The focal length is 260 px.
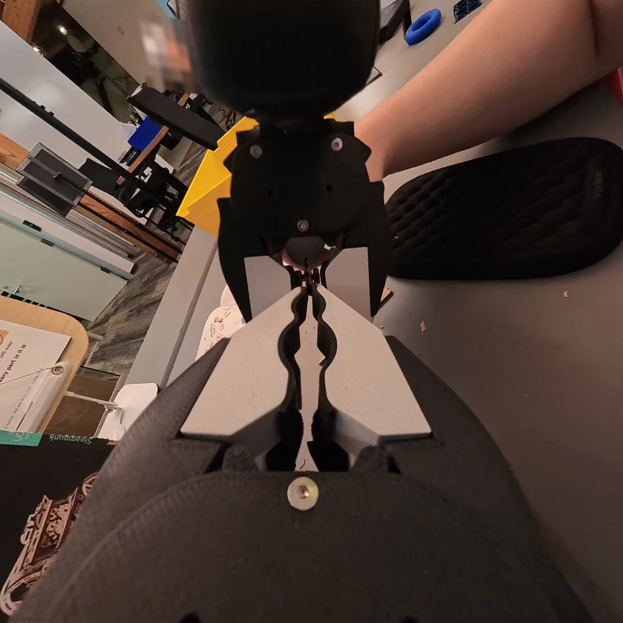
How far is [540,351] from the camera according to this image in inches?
6.83

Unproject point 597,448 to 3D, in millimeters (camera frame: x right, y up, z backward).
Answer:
(154, -74, -141)

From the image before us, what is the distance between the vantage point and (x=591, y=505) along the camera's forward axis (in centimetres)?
13.4

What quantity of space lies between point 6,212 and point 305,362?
4331 mm

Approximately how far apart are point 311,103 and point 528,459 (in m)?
0.209

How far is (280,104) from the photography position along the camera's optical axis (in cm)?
6.5

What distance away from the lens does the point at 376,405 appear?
7.1 centimetres

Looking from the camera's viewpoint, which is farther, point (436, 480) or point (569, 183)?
point (569, 183)

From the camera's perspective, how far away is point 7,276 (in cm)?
321.6

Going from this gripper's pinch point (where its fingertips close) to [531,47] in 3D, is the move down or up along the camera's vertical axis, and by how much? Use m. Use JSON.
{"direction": "up", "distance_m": 0.186}

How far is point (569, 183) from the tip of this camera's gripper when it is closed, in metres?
0.208

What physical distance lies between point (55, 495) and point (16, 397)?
0.427 feet

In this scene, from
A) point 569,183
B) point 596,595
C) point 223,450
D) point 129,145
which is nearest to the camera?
point 223,450

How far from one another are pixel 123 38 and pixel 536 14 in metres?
7.773

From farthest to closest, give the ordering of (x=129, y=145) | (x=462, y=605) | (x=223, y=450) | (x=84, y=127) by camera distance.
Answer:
(x=84, y=127), (x=129, y=145), (x=223, y=450), (x=462, y=605)

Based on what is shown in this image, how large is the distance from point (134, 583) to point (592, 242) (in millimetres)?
261

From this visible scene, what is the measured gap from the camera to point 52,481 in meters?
0.275

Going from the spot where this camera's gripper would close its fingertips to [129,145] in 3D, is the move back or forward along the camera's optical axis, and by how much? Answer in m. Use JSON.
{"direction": "forward", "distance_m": 1.872}

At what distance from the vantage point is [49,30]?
469.0 cm

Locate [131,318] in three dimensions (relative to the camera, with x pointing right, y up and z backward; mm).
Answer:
(-2058, -84, -2996)

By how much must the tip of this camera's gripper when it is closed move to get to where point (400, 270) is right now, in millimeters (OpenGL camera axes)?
(86, 25, -99)

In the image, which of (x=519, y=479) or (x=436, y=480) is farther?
(x=519, y=479)

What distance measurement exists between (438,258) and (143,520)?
0.794ft

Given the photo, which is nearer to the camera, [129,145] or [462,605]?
[462,605]

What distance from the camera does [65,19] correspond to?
15.576 ft

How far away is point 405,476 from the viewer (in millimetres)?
56

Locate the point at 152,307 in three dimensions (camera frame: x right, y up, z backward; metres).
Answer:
(-1.682, 0.039, -2.756)
